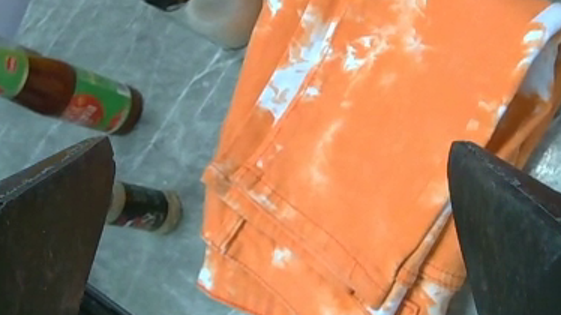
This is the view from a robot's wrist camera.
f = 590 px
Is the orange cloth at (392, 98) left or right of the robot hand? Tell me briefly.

My answer: right.

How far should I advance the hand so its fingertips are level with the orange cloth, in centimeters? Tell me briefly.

17.2 centimetres in the pointing direction.

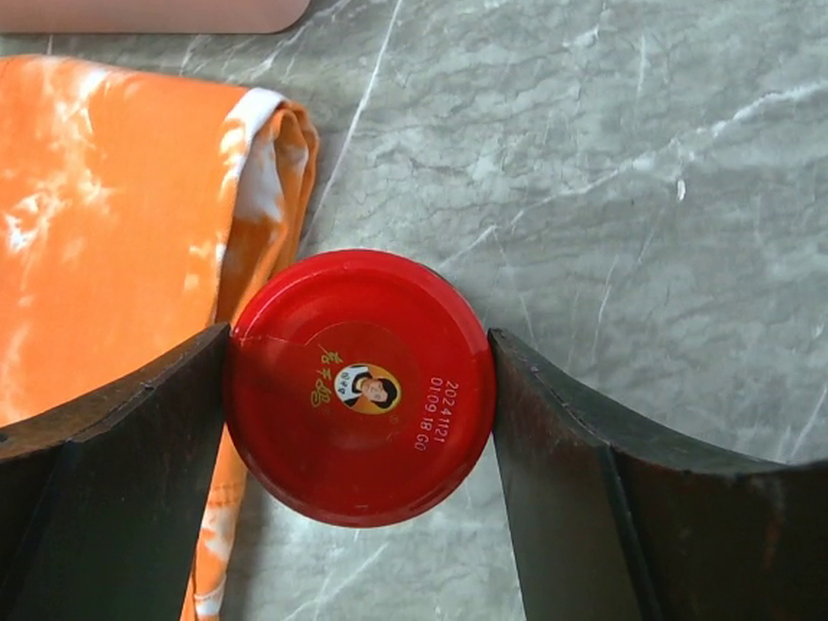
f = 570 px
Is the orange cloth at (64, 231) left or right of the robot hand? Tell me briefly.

My answer: left.

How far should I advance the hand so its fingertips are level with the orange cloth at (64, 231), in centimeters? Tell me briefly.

11.1 centimetres in the pointing direction.

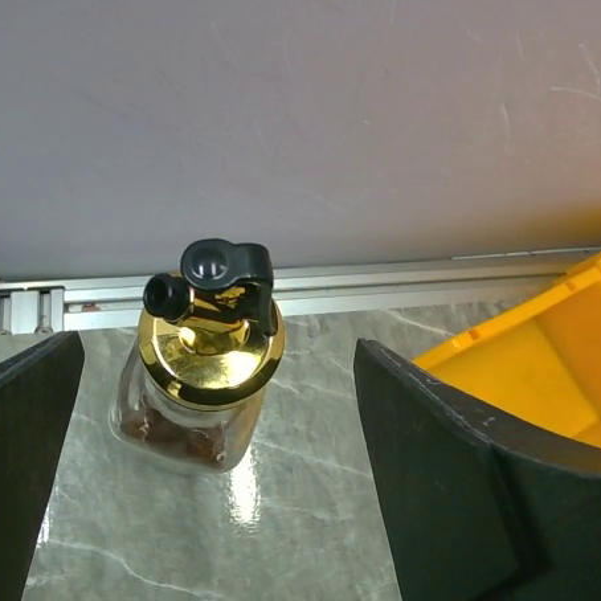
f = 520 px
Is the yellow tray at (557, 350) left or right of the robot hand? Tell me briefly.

My answer: right.

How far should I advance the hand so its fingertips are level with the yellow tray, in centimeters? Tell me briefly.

15.2 centimetres in the pointing direction.

